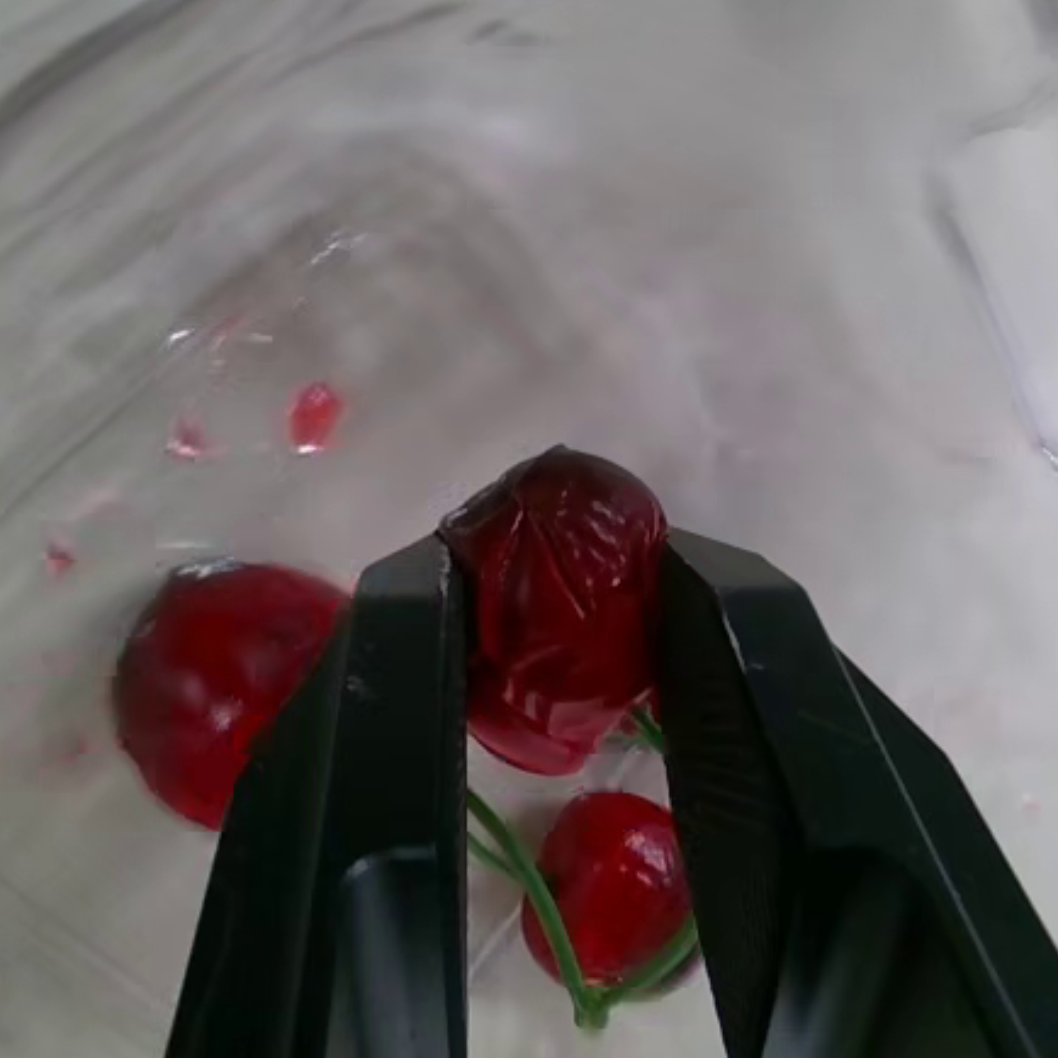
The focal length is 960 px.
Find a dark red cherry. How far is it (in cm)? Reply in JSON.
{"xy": [553, 594], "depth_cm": 8.6}
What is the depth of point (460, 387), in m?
0.14
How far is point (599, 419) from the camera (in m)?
0.16
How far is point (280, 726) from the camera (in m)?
0.07
